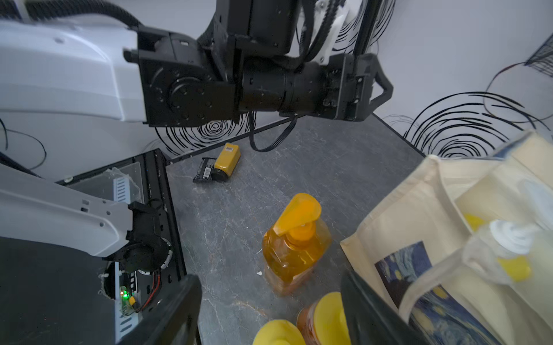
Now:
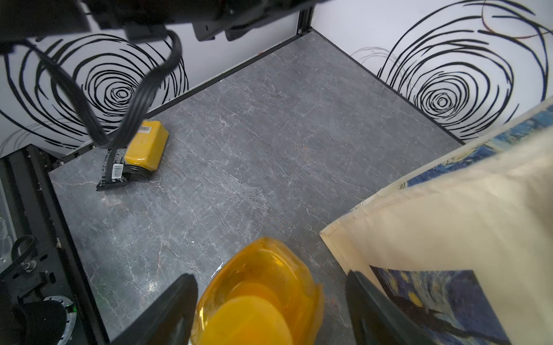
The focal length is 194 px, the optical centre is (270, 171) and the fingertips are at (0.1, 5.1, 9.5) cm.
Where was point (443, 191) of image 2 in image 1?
[406, 194]
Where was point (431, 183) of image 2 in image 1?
[399, 188]
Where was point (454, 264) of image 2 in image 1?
[414, 239]
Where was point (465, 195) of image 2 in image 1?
[415, 195]
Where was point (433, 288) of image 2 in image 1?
[405, 259]
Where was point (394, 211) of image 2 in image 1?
[386, 213]
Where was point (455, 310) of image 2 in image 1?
[415, 269]
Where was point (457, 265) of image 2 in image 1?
[415, 239]
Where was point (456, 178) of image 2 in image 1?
[407, 183]
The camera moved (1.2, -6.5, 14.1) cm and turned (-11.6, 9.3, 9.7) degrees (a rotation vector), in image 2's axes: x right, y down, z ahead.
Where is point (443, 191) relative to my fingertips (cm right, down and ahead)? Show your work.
In image 1: (406, 194)
Lens distortion: small
With the camera's turn undone = (406, 194) rotated by (11.6, -9.3, -9.7) degrees = (363, 136)
Parallax in x = 363 - 443 = -80 px
Pixels from centre = 363 - 270 = 93 px
Depth = (focal length * move right - pixels from centre * move ahead) / parallax = (194 * 1.2 - 93 * 14.1) / (-80) = (232.8 - 1311.3) / (-80) = -1078.5 / (-80) = 13.5 cm
Right of the camera = (x - centre x) * depth / focal length = (443 - 270) * 13.5 / 194 = 12.0 cm
Down from the camera = (y - centre y) * depth / focal length = (191 - 171) * 13.5 / 194 = 1.4 cm
Offset = (right, down, depth) - fingertips = (12.0, 1.4, 13.5) - (0.1, 5.1, 9.5) = (11.9, -3.7, 4.0) cm
Between the fingers? no
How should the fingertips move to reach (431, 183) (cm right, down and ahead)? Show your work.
In image 1: (399, 188)
Lens distortion: small
With the camera's turn undone = (399, 188) rotated by (11.6, -9.3, -9.7) degrees = (357, 131)
Parallax in x = 357 - 431 = -74 px
Pixels from centre = 357 - 270 = 87 px
Depth = (focal length * move right - pixels from centre * move ahead) / parallax = (194 * 1.2 - 87 * 14.1) / (-74) = (232.8 - 1226.7) / (-74) = -993.9 / (-74) = 13.4 cm
Right of the camera = (x - centre x) * depth / focal length = (431 - 270) * 13.4 / 194 = 11.1 cm
Down from the camera = (y - centre y) * depth / focal length = (183 - 171) * 13.4 / 194 = 0.8 cm
Offset = (right, down, depth) - fingertips = (11.1, 0.8, 13.4) - (0.1, 5.1, 9.5) = (11.0, -4.3, 3.9) cm
Between the fingers? no
